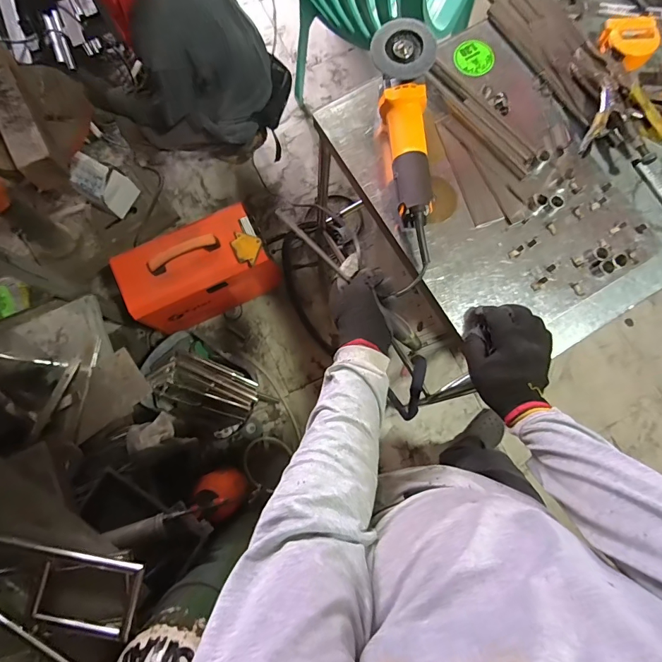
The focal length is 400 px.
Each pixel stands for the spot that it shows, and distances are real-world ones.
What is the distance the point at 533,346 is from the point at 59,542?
2.780ft

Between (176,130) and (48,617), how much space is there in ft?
4.44

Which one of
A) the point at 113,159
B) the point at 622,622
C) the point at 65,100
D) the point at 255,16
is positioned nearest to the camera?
the point at 622,622

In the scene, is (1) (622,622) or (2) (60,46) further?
(2) (60,46)

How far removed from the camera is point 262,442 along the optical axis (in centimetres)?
142.9

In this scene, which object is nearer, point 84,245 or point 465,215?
point 465,215

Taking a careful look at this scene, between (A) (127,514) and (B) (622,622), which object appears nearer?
(B) (622,622)

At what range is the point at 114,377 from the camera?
105.3cm

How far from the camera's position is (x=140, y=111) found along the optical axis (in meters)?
1.27

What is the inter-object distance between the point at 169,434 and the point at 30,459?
307 millimetres

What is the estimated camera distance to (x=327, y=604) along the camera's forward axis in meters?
0.27

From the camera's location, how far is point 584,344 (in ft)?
4.98

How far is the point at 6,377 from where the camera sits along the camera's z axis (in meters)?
1.06

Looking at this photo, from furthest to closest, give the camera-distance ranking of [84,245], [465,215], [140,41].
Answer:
[84,245]
[140,41]
[465,215]

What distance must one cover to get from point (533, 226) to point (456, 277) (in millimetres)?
152

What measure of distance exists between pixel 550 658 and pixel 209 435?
1.32 metres

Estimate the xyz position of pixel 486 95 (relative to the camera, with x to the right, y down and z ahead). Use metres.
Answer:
(0.268, -0.406, 0.684)

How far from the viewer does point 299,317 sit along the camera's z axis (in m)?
1.46

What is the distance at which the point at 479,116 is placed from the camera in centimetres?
67.0

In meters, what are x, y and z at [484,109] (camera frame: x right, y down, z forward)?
(0.260, -0.375, 0.673)

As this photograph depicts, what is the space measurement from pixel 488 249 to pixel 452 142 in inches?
7.63

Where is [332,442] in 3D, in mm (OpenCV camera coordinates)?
(2, 120, 426)

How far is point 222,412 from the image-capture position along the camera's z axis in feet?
4.09
